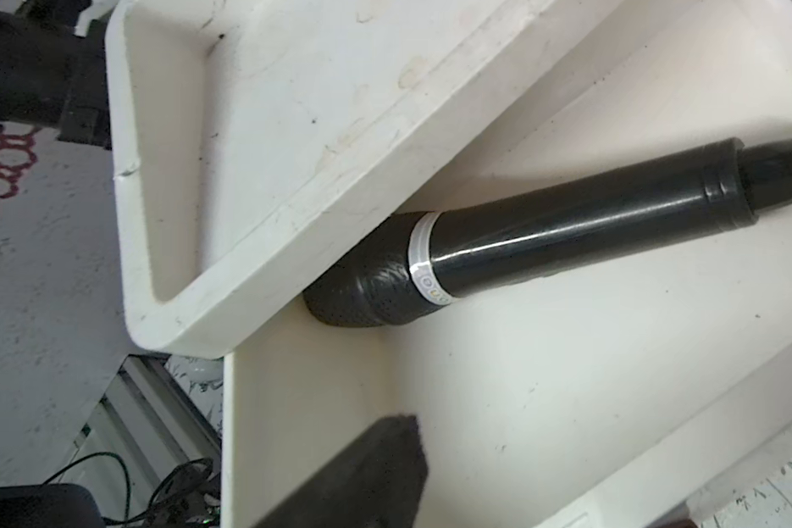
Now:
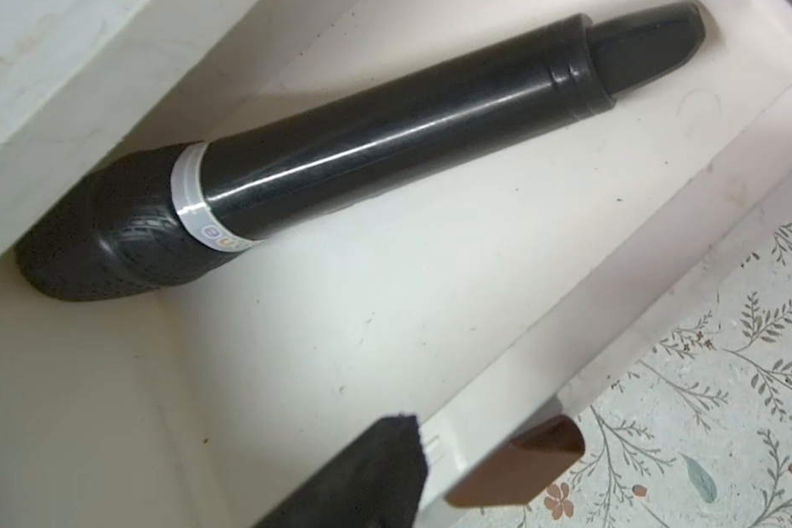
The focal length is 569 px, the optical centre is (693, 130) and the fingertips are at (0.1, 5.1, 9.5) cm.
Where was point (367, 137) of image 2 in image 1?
[552, 224]
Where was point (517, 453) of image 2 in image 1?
out of view
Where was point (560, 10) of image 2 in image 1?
[718, 132]
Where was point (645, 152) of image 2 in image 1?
[785, 274]
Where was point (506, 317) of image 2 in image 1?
[647, 411]
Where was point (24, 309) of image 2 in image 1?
[302, 328]
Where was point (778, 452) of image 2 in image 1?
out of view
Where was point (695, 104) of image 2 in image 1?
out of view
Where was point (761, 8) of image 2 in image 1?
out of view
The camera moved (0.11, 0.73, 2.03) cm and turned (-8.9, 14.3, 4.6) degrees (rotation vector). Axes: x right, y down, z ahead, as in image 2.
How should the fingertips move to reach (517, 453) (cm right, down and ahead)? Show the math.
In image 1: out of view, so can't triangulate
Depth: about 13.7 cm
Right of the camera: about -4.2 cm
Down from the camera: about 7.3 cm
From the fingertips = (right, down, depth) - fingertips = (-4.2, 7.3, 13.7) - (0.1, 5.1, 9.5) = (-4.3, 2.2, 4.2) cm
Is that point where the fingertips would close? no
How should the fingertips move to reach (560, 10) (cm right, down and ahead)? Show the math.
In image 1: (718, 132)
Lens distortion: small, but non-square pixels can throw off triangulation
Depth: about 20.6 cm
Right of the camera: about -4.8 cm
Down from the camera: about -4.0 cm
From the fingertips = (right, down, depth) - fingertips = (-4.8, -4.0, 20.6) - (0.1, 5.1, 9.5) = (-4.9, -9.1, 11.1) cm
Is that point where the fingertips would close? no
